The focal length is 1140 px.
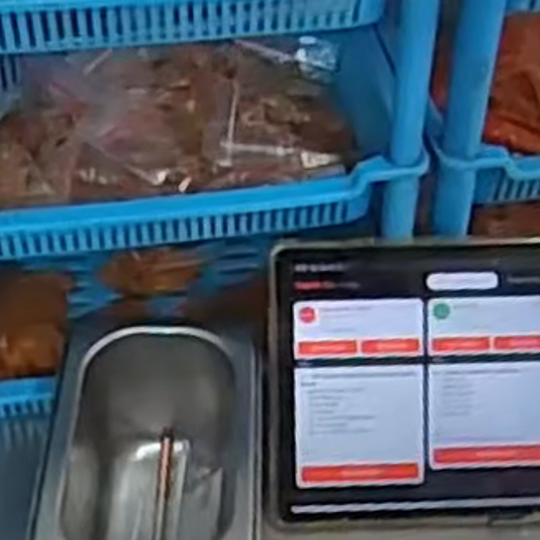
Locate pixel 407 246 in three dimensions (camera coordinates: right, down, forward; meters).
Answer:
(0.079, -0.013, 0.651)

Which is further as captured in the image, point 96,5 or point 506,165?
point 506,165

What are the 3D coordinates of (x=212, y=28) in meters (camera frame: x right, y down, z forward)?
(-0.029, -0.121, 0.566)

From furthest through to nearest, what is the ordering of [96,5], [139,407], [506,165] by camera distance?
[139,407], [506,165], [96,5]

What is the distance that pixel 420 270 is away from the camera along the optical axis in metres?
0.65

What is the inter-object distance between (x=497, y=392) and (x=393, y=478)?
7.9 centimetres

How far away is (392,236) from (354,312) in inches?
1.95

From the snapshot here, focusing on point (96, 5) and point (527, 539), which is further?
point (527, 539)

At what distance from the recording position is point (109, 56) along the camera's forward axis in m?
0.70

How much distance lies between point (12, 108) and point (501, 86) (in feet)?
1.03

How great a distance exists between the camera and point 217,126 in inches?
26.93

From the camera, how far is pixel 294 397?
663mm

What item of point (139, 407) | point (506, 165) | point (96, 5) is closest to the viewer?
point (96, 5)

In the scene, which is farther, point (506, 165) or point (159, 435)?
point (159, 435)

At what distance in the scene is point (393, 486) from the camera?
67.5 cm

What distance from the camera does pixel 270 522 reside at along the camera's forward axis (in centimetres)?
67.6

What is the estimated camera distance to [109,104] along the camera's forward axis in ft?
2.26

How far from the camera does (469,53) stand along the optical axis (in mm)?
586

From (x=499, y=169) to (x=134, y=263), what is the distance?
27.7cm

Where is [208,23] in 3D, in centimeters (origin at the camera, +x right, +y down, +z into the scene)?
(-3.1, -12.3, 56.4)

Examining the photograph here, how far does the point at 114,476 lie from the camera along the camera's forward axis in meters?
0.70

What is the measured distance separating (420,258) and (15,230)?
22.6 centimetres

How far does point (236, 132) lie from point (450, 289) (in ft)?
0.52
